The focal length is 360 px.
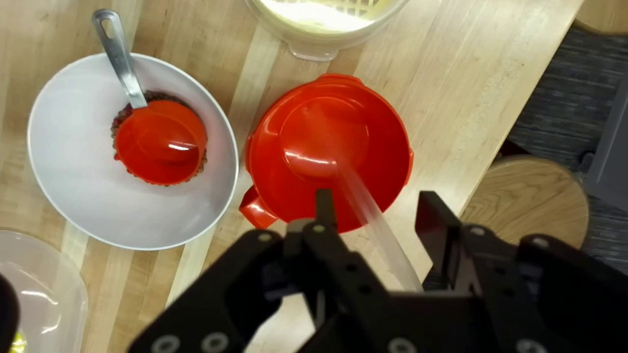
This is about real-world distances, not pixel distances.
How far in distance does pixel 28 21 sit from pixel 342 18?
298 mm

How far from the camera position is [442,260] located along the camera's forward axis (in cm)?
13.9

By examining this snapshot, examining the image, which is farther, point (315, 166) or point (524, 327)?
point (315, 166)

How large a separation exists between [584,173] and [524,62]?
3.782ft

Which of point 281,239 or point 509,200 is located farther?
point 509,200

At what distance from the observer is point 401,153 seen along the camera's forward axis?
31.4 centimetres

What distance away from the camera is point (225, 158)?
1.108 ft

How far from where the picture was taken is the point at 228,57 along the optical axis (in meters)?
0.356

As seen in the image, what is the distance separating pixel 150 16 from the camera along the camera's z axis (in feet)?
1.122

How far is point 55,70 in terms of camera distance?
0.354 meters

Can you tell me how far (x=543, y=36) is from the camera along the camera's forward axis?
354 mm

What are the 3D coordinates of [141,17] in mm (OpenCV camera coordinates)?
(-164, -151, 342)

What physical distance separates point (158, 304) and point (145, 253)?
0.073m

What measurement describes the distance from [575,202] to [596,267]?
0.803m

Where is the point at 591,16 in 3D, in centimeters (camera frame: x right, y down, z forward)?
(47.7, -27.6, 62.0)

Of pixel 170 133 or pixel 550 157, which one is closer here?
pixel 170 133

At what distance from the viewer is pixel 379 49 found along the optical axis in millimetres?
355

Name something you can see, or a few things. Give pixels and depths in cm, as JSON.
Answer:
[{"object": "red-orange bowl", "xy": [300, 192], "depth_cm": 35.3}]
